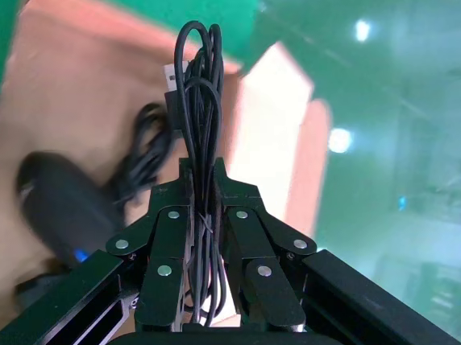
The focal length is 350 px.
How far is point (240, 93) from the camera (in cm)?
35.1
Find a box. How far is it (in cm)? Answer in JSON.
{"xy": [89, 55], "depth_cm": 27.9}
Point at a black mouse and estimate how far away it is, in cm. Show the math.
Location: (75, 219)
Opposite edges: (35, 232), (89, 178)
Apparent size = √((89 − 35)² + (232 − 178)²) = 76 px
Physical size ≈ 5.4 cm
Distance = focal length × physical size ÷ apparent size = 350 × 5.4 ÷ 76 = 24.9 cm
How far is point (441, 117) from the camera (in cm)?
75.4
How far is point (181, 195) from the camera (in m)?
0.129
